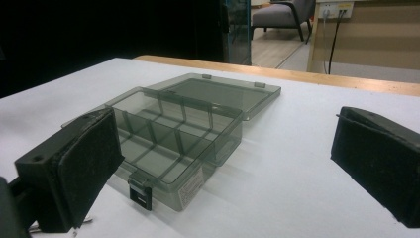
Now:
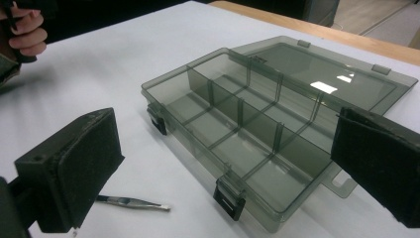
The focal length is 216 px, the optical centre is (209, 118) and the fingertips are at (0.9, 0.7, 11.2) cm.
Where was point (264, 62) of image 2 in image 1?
[174, 93]
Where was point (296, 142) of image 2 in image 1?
[200, 144]
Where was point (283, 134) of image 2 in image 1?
[186, 139]
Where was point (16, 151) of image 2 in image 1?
out of view
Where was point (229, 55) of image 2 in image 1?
[144, 92]
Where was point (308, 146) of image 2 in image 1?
[206, 143]
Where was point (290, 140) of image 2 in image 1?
[195, 144]
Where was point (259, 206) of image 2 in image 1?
[160, 188]
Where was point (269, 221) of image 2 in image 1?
[172, 199]
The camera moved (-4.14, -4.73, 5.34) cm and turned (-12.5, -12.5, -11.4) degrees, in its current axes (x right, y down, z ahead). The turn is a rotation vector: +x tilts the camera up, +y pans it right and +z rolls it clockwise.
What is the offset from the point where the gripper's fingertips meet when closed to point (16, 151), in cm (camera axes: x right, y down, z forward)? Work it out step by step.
In image 1: out of view, so can't triangulate
Depth by eye: about 24.4 cm
Right of the camera: about -22.1 cm
Down from the camera: about 3.7 cm
From the fingertips = (right, down, depth) - fingertips = (-22.1, 3.7, 24.4) - (0.9, 0.7, 11.2) = (-23.0, 3.0, 13.2) cm
Between the fingers? no
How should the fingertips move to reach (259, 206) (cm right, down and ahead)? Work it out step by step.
In image 1: (160, 188)
Lens distortion: small
With the camera's turn undone = (160, 188) rotated by (12.5, 12.5, 11.4) degrees = (201, 132)
Parallax in y = 132 - 206 = -74 px
Pixels from centre = 132 - 118 = 14 px
Depth = (focal length * move down - pixels from centre * move ahead) / parallax = (216 * (-4.73) - 14 * 5.34) / (-74) = (-1021.68 - 74.76) / (-74) = -1096.44 / (-74) = 14.8 cm
Right of the camera = (x - centre x) * depth / focal length = (259 - 209) * 14.8 / 216 = 3.4 cm
Down from the camera = (y - centre y) * depth / focal length = (206 - 118) * 14.8 / 216 = 6.0 cm
From the fingertips = (right, down, depth) - fingertips = (3.4, 6.0, 14.8) - (0.9, 0.7, 11.2) = (2.5, 5.3, 3.6) cm
Between the fingers? no
